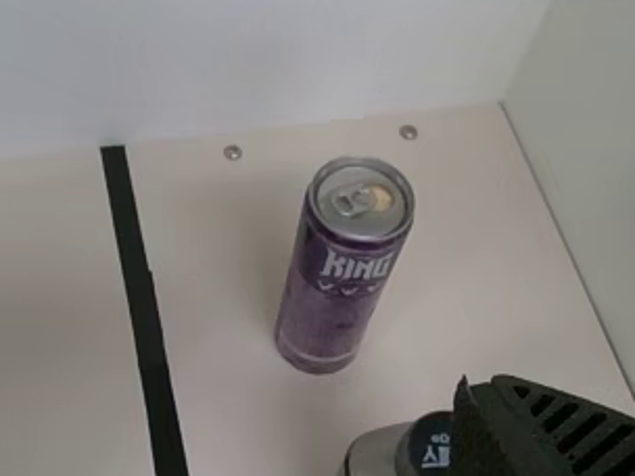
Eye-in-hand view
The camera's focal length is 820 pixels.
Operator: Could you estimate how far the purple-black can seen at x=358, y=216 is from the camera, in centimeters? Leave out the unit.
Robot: 41.2
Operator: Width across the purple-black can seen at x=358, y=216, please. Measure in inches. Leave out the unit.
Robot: 2.0
